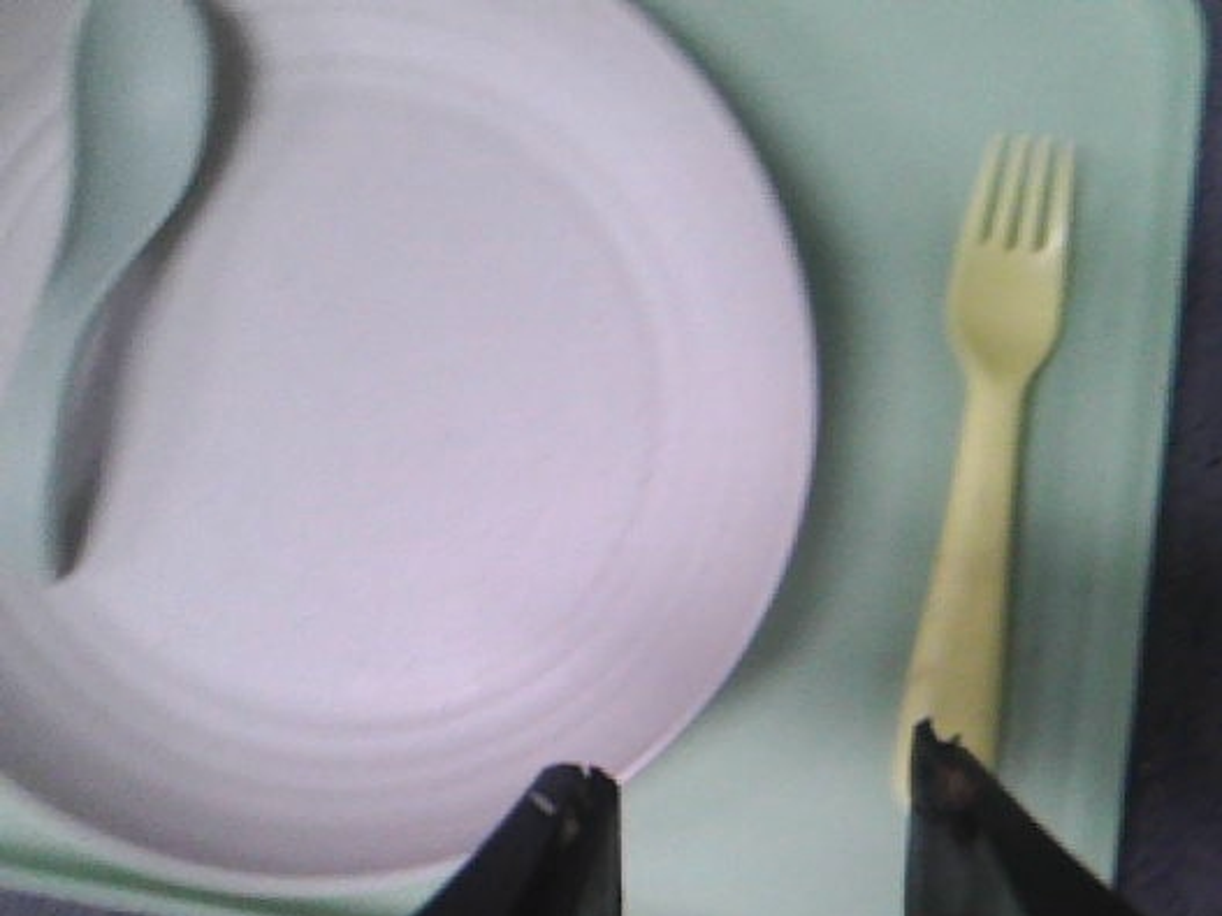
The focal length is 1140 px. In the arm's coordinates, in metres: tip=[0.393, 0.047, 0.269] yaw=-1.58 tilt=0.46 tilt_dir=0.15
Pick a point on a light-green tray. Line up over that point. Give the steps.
Light-green tray: pixel (766, 829)
Where the gripper would land: (812, 728)
Offset right in the picture ≈ -0.012 m
Offset up in the picture ≈ -0.024 m
Picture right, in the arm's axes = (cos(yaw), sin(yaw)) = (cos(-1.58), sin(-1.58)) = (-0.009, -1.000)
Picture up, in the arm's axes = (-sin(yaw), cos(yaw)) = (1.000, -0.009)
Move = offset right × picture right + offset up × picture up = -0.012 × (-0.009, -1.000) + (-0.024) × (1.000, -0.009) = (-0.024, 0.012) m
New position = tip + move = (0.393, 0.047) + (-0.024, 0.012) = (0.369, 0.059) m
Length of the move = √((-0.024)² + 0.012²) = 0.027 m
Already lined up (within 0.02 m)? 0.027 ≥ 0.02, so no
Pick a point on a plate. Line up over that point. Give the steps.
Plate: pixel (455, 376)
Where the gripper would land: (812, 728)
Offset right in the picture ≈ -0.084 m
Offset up in the picture ≈ 0.086 m
Picture right, in the arm's axes = (cos(yaw), sin(yaw)) = (cos(-1.58), sin(-1.58)) = (-0.009, -1.000)
Picture up, in the arm's axes = (-sin(yaw), cos(yaw)) = (1.000, -0.009)
Move = offset right × picture right + offset up × picture up = -0.084 × (-0.009, -1.000) + 0.086 × (1.000, -0.009) = (0.087, 0.083) m
New position = tip + move = (0.393, 0.047) + (0.087, 0.083) = (0.480, 0.130) m
Length of the move = √(0.087² + 0.083²) = 0.120 m
Already lined up (within 0.02 m)? 0.120 ≥ 0.02, so no
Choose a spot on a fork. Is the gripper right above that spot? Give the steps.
Fork: pixel (1007, 284)
Where the gripper would land: (812, 728)
Offset right in the picture ≈ 0.048 m
Offset up in the picture ≈ 0.101 m
Picture right, in the arm's axes = (cos(yaw), sin(yaw)) = (cos(-1.58), sin(-1.58)) = (-0.009, -1.000)
Picture up, in the arm's axes = (-sin(yaw), cos(yaw)) = (1.000, -0.009)
Move = offset right × picture right + offset up × picture up = 0.048 × (-0.009, -1.000) + 0.101 × (1.000, -0.009) = (0.101, -0.049) m
New position = tip + move = (0.393, 0.047) + (0.101, -0.049) = (0.494, -0.002) m
Length of the move = √(0.101² + (-0.049)²) = 0.112 m
Lined up (within 0.02 m)? 0.112 ≥ 0.02, so no
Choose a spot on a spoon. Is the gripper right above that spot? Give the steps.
Spoon: pixel (142, 80)
Where the gripper would land: (812, 728)
Offset right in the picture ≈ -0.155 m
Offset up in the picture ≈ 0.159 m
Picture right, in the arm's axes = (cos(yaw), sin(yaw)) = (cos(-1.58), sin(-1.58)) = (-0.009, -1.000)
Picture up, in the arm's axes = (-sin(yaw), cos(yaw)) = (1.000, -0.009)
Move = offset right × picture right + offset up × picture up = -0.155 × (-0.009, -1.000) + 0.159 × (1.000, -0.009) = (0.160, 0.154) m
New position = tip + move = (0.393, 0.047) + (0.160, 0.154) = (0.553, 0.201) m
Length of the move = √(0.160² + 0.154²) = 0.222 m
Lined up (within 0.02 m)? 0.222 ≥ 0.02, so no
